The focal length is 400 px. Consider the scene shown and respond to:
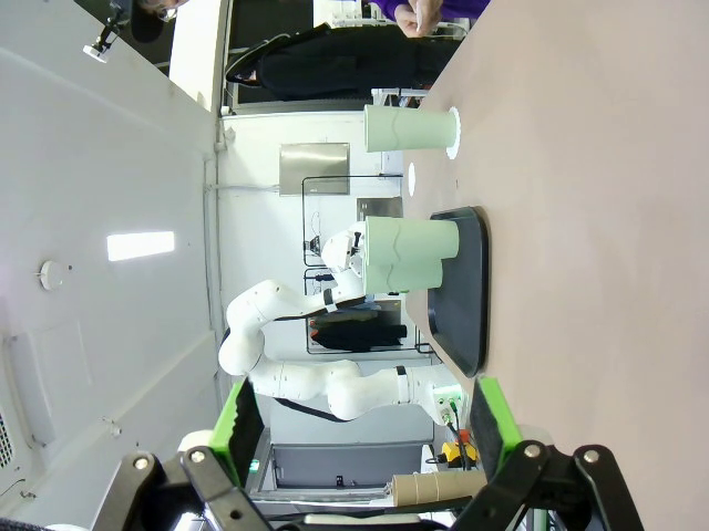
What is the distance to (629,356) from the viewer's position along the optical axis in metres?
0.24

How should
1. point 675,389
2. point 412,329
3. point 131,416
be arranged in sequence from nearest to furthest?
point 675,389 < point 131,416 < point 412,329

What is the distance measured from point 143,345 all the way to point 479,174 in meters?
2.93

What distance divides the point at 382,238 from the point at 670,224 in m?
0.48

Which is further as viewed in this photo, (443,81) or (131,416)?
(131,416)

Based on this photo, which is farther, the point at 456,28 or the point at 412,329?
the point at 412,329

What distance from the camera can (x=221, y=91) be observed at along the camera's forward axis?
3.95m

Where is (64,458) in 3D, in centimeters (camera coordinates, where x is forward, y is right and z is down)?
(162.6, -163.7, 101.2)

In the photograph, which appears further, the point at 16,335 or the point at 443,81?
the point at 16,335

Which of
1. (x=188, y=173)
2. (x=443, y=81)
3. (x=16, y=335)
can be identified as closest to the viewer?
(x=443, y=81)

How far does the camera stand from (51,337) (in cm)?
166.7

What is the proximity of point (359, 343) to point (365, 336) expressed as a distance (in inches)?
3.91

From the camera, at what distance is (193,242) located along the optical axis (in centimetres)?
382.0

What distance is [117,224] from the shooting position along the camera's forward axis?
2.39 meters

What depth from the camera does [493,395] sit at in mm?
114

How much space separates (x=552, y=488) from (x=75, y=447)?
255.9cm

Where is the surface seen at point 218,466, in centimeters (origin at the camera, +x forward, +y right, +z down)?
(8.8, -3.5, 4.7)

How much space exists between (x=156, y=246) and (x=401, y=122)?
293.0 cm

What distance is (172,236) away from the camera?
3.28m

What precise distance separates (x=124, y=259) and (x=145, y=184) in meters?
0.65

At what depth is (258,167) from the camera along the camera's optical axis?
425.6 centimetres

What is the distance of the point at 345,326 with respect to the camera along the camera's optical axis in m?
4.44

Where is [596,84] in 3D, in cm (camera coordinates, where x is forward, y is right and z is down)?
(25.9, 19.0, -15.5)
